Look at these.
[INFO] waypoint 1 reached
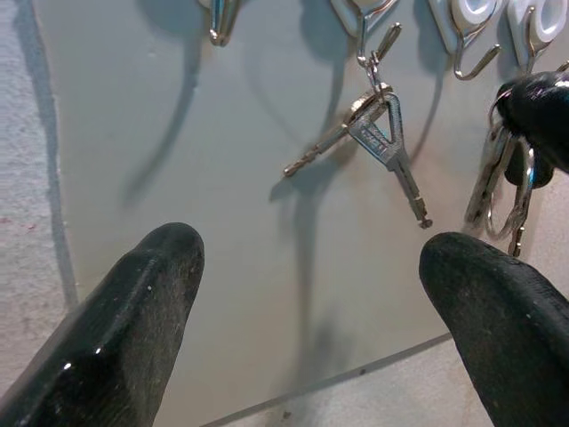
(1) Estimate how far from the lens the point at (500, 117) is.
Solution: About 13.8 centimetres.
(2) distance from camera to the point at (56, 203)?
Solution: About 11.9 centimetres.
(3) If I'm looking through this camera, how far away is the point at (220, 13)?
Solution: About 12.3 centimetres.
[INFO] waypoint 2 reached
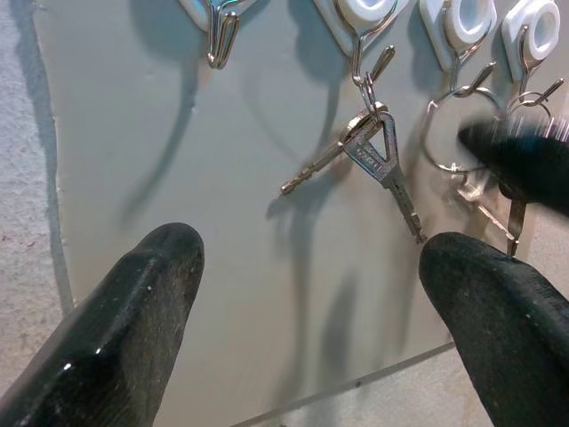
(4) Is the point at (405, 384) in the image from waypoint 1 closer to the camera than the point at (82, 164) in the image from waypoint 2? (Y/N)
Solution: N.
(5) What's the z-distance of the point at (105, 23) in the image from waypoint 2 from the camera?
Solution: About 11.1 centimetres.
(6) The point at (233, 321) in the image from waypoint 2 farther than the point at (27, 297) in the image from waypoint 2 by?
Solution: About 3.8 centimetres.
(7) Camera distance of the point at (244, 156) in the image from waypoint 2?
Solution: About 14.3 centimetres.
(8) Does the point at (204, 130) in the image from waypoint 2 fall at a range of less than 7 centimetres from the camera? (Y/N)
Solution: N.
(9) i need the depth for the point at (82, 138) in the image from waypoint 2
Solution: About 11.7 centimetres.
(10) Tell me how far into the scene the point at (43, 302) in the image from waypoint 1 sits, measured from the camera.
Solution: About 12.7 centimetres.
